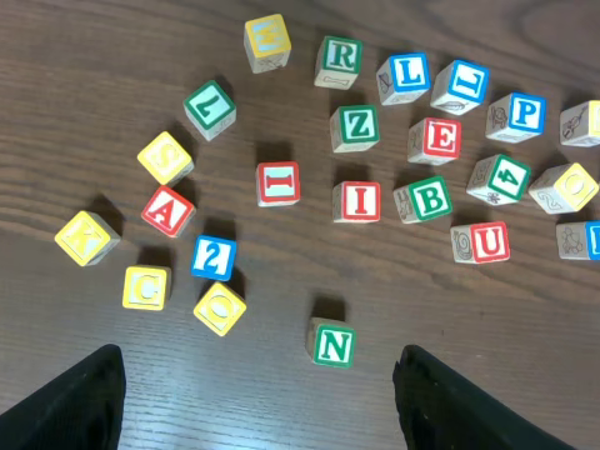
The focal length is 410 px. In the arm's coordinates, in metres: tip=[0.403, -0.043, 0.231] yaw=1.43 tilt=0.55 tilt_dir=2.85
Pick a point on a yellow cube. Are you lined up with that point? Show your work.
Yellow cube: at (219, 310)
Going straight down, the gripper lands at: (229, 294)
Offset right in the image ≈ -0.008 m
Offset up in the image ≈ -0.012 m
Image right, in the arm's axes = (cos(yaw), sin(yaw)) = (cos(1.43), sin(1.43)) = (0.140, 0.990)
Image up, in the arm's axes = (-sin(yaw), cos(yaw)) = (-0.990, 0.140)
Move = offset right × image right + offset up × image up = -0.008 × (0.140, 0.990) + (-0.012) × (-0.990, 0.140) = (0.011, -0.010) m
Target = tip + move = (0.403, -0.043) + (0.011, -0.010) = (0.414, -0.053) m
Length of the move = √(0.011² + (-0.010)²) = 0.015 m
Lined up (within 0.02 m)? 0.015 < 0.02, so yes
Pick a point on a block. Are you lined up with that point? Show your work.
Block: at (85, 238)
Going straight down, the gripper lands at: (229, 294)
Offset right in the image ≈ -0.106 m
Offset up in the image ≈ 0.040 m
Image right, in the arm's axes = (cos(yaw), sin(yaw)) = (cos(1.43), sin(1.43)) = (0.140, 0.990)
Image up, in the arm's axes = (-sin(yaw), cos(yaw)) = (-0.990, 0.140)
Move = offset right × image right + offset up × image up = -0.106 × (0.140, 0.990) + 0.040 × (-0.990, 0.140) = (-0.054, -0.099) m
Target = tip + move = (0.403, -0.043) + (-0.054, -0.099) = (0.349, -0.142) m
Length of the move = √((-0.054)² + (-0.099)²) = 0.113 m
Lined up (within 0.02 m)? 0.113 ≥ 0.02, so no
